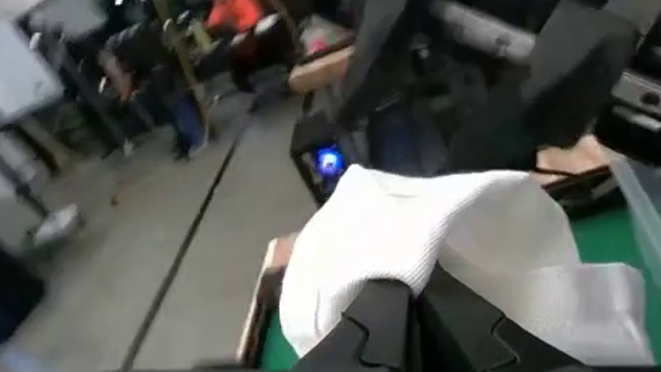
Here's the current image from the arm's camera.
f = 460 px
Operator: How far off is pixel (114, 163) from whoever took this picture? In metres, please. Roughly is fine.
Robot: 5.4
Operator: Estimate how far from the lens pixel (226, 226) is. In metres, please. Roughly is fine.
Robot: 3.0
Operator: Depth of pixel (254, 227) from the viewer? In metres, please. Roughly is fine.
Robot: 2.8
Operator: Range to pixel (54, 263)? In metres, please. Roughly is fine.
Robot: 3.7
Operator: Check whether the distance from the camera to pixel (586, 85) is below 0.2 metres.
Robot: Yes
